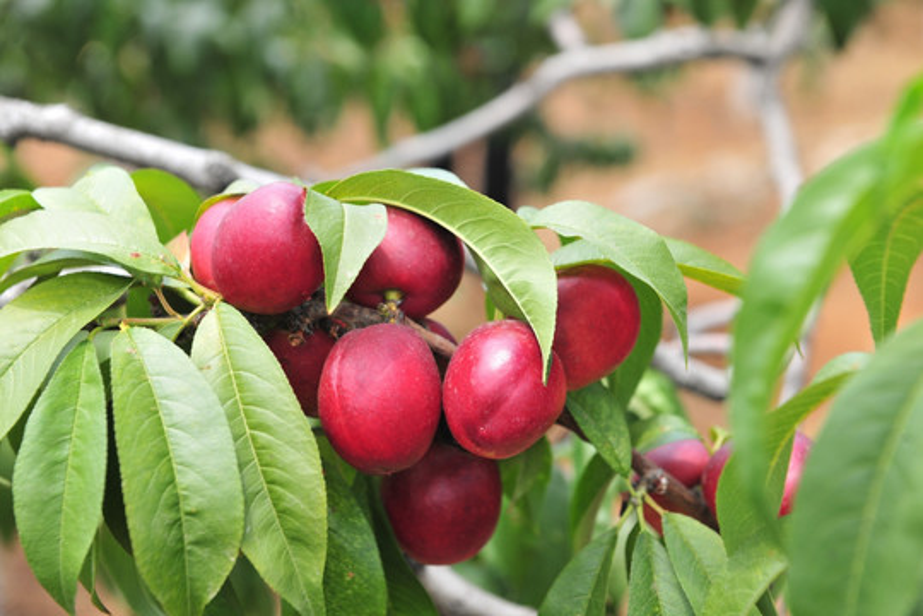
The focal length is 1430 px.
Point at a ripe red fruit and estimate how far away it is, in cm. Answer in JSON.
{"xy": [380, 397], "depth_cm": 51.5}
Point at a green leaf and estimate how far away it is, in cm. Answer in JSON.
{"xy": [792, 295], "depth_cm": 37.4}
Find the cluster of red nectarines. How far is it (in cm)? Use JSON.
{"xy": [400, 365], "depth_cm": 52.2}
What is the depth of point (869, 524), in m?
0.387
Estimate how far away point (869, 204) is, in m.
0.381
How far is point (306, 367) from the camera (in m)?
0.558
